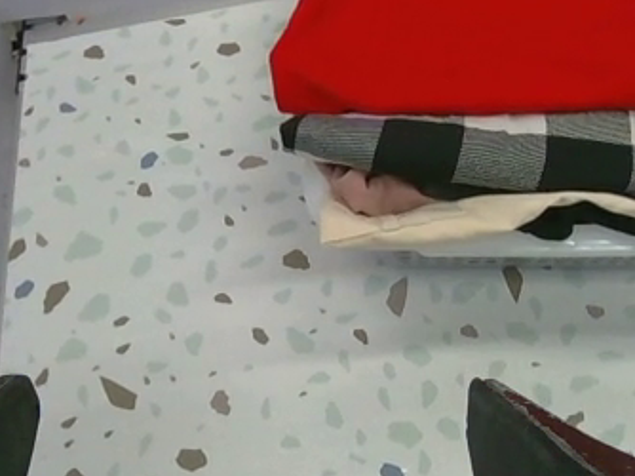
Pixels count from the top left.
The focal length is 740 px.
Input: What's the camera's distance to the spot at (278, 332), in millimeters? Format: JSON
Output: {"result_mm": 482}
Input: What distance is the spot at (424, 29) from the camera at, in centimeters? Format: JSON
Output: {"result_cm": 41.8}
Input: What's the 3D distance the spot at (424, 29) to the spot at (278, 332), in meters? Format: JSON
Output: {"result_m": 0.206}
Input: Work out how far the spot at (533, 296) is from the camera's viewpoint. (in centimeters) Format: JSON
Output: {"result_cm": 47.5}
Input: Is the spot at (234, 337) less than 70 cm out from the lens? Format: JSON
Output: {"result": true}
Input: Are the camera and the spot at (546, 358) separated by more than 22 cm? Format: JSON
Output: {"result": true}
